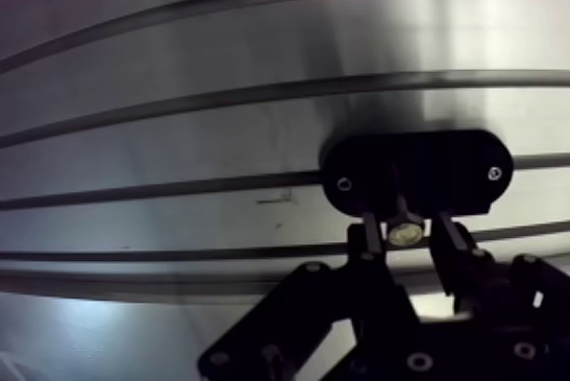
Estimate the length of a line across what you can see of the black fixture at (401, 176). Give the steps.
Actual size ≈ 10.4 cm
Edge pixels: (322, 181), (513, 169)
Apparent size = √((513 − 322)² + (181 − 169)²) = 191 px
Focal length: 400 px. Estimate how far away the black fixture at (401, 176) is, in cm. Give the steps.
Depth = focal length × actual size / apparent size = 400 × 10.4 / 191 = 21.8 cm
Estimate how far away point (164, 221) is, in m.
0.235
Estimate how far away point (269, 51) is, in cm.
18.4
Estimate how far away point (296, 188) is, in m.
0.222
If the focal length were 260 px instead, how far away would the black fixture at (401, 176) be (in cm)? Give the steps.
Depth = focal length × actual size / apparent size = 260 × 10.4 / 191 = 14.2 cm
